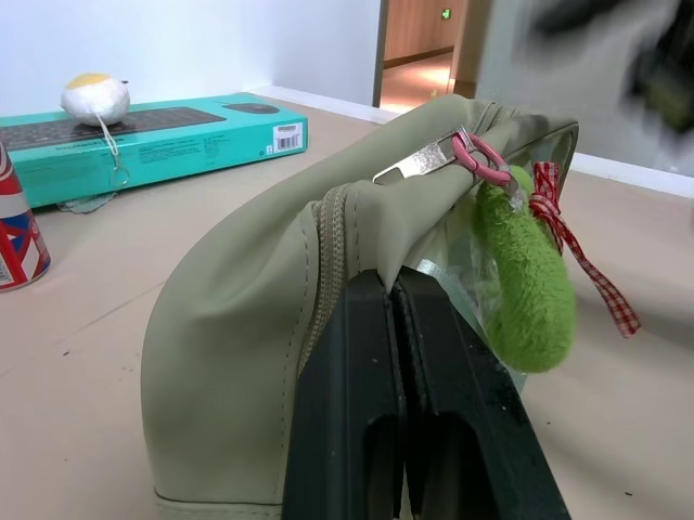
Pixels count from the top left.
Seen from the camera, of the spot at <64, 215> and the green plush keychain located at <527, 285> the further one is the spot at <64, 215>.
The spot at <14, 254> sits 30 cm from the camera.
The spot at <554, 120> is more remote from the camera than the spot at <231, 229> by 4 cm.
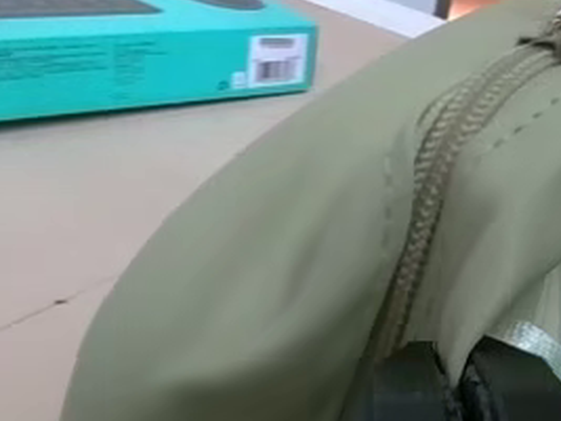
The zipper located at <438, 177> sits 10 cm from the camera.
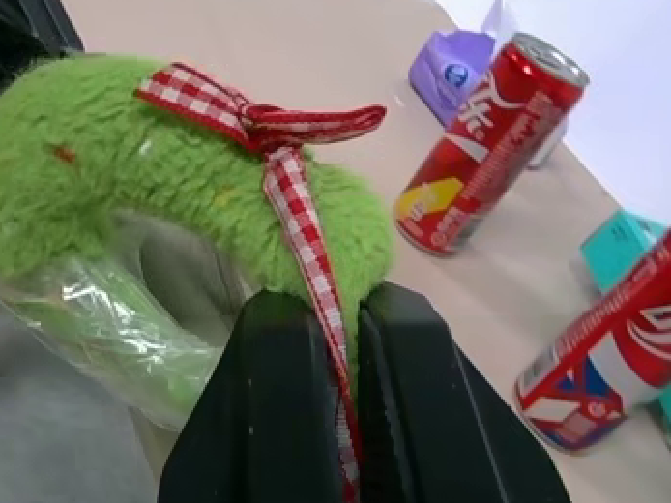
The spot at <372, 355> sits 8 cm from the camera.
